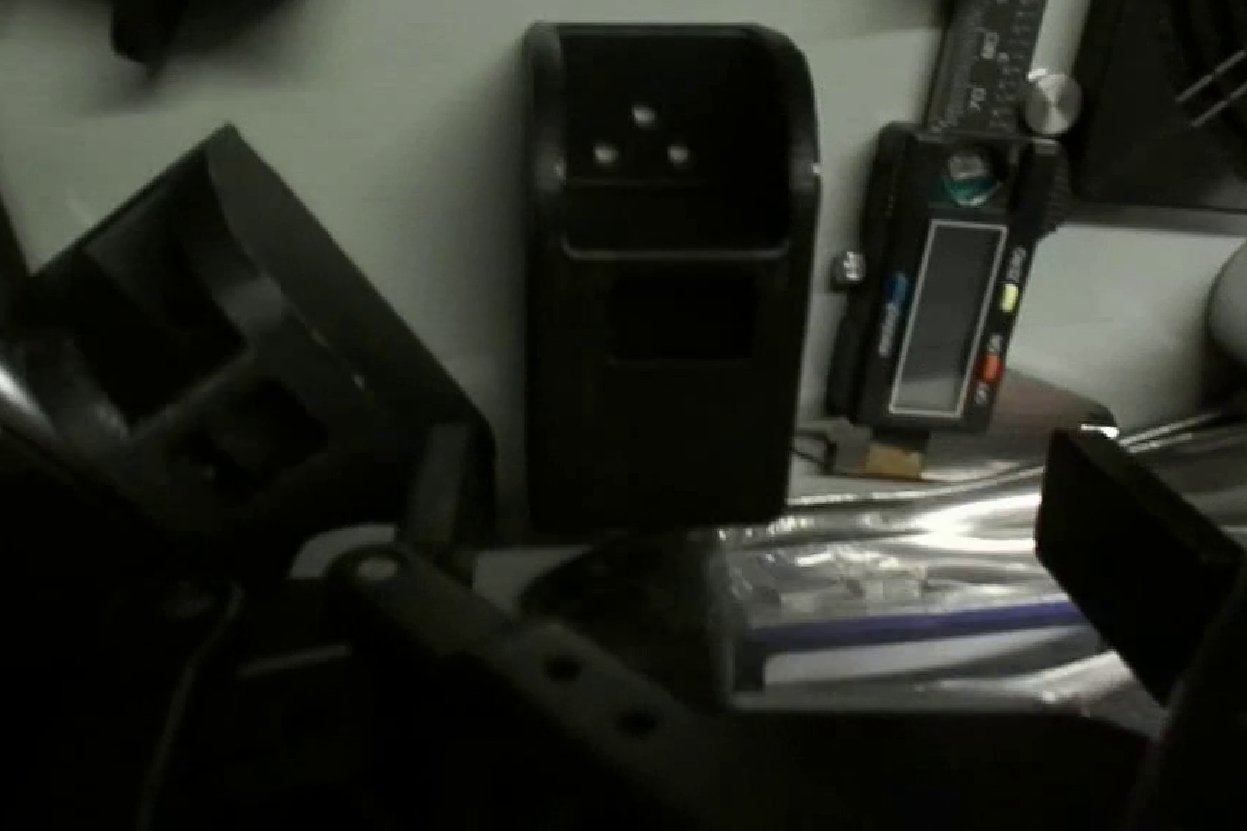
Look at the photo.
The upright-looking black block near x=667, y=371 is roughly 0.046 m across.
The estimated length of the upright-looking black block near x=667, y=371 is 0.088 m.
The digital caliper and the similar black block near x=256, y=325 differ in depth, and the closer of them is the similar black block.
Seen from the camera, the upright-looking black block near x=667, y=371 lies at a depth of 0.171 m.
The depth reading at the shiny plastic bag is 0.215 m.
